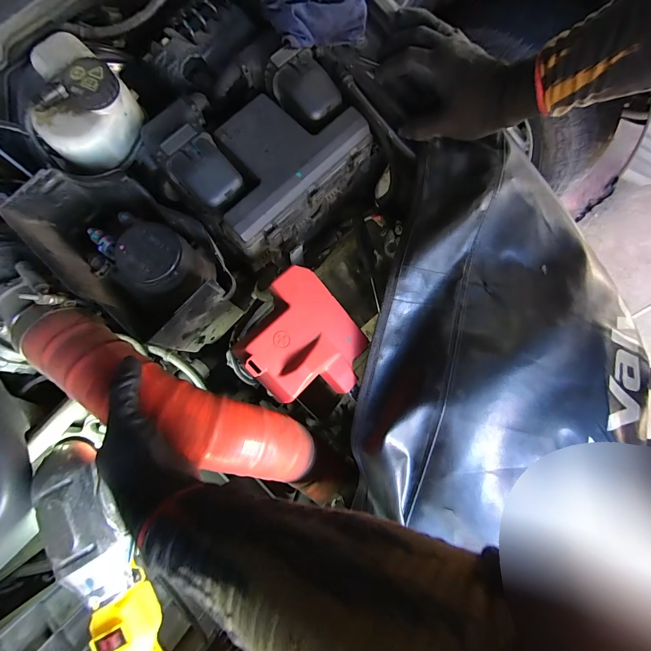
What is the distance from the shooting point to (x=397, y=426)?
366mm

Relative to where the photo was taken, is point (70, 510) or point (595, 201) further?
point (595, 201)

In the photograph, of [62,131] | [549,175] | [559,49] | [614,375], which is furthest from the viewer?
[549,175]

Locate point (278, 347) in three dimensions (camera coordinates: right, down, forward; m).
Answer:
(-0.053, 0.025, 0.372)

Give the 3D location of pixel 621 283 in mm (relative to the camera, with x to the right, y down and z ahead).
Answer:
(1355, -191, 1516)

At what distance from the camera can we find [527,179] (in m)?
0.38

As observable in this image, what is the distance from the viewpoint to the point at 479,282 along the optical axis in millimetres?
394

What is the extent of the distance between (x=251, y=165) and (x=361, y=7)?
20.7 centimetres

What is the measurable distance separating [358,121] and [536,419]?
40.7cm

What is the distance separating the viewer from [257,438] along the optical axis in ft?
1.14

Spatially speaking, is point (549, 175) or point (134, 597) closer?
point (134, 597)

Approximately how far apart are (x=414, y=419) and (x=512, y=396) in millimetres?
111

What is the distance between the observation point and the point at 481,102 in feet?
1.17

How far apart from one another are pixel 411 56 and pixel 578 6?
0.91 meters

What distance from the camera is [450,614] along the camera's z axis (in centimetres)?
14.2

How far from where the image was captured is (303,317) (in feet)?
1.27

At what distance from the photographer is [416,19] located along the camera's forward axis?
37.0 cm

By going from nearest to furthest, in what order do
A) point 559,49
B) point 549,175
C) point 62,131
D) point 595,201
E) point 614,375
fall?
1. point 559,49
2. point 62,131
3. point 614,375
4. point 549,175
5. point 595,201

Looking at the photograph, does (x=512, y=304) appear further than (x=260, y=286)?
No

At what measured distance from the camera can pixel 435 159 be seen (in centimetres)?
39.7

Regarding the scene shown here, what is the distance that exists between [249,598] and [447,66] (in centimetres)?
48.6

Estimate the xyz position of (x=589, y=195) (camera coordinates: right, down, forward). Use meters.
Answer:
(1.252, -0.617, 1.569)

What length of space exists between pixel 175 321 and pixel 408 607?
0.31 m
